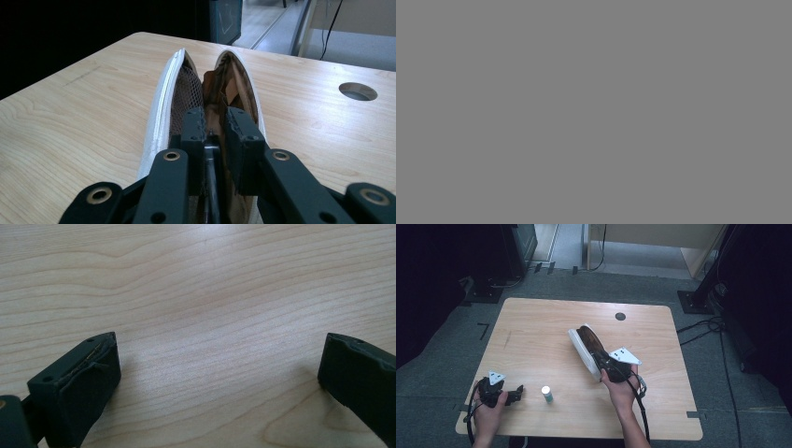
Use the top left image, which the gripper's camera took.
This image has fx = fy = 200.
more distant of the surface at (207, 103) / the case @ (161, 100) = surface at (207, 103)
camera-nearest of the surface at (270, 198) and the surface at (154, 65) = surface at (270, 198)
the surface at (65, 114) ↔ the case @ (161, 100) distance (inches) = 10
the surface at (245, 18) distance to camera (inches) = 100
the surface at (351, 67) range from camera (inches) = 14
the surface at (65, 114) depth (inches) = 13
